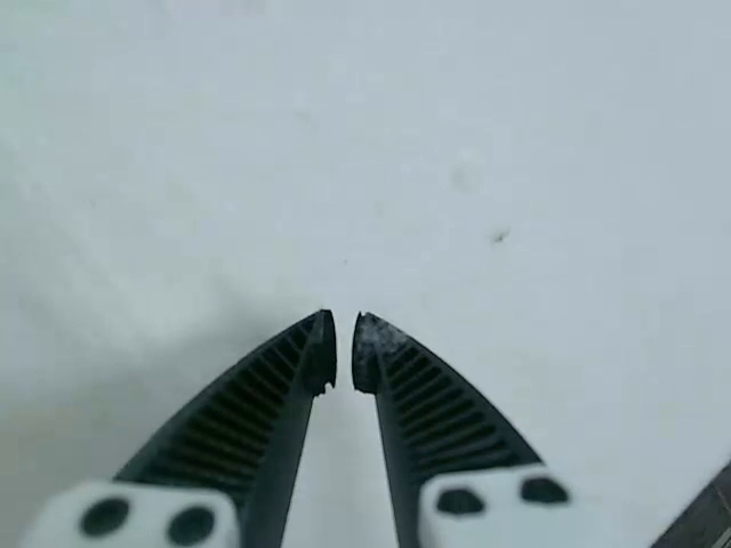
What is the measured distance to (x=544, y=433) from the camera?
18.1 cm

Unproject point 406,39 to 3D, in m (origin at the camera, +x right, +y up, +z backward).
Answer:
(0.010, 0.077, -0.168)

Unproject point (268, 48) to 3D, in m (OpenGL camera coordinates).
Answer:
(-0.032, 0.067, -0.153)

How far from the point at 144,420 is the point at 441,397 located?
8.2cm

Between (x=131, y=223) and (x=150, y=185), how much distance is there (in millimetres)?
11

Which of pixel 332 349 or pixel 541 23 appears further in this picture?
pixel 541 23

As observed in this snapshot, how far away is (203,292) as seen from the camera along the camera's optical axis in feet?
0.47

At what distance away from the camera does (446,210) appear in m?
0.17

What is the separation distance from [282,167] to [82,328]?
0.225 feet

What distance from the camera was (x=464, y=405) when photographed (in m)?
0.10

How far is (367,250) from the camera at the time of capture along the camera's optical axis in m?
0.16

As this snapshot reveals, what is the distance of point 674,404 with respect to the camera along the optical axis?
20.3 centimetres

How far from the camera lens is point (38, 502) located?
125 millimetres

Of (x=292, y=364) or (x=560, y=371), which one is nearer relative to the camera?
(x=292, y=364)

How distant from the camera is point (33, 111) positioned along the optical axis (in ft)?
0.43

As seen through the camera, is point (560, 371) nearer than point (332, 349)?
No

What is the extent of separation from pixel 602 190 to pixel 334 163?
4.09 inches

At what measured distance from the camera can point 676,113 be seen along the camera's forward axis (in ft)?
0.68

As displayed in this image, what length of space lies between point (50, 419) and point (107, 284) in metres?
0.04

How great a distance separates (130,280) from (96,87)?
2.05 inches

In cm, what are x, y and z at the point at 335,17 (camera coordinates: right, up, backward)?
(-1.3, 8.0, -16.0)
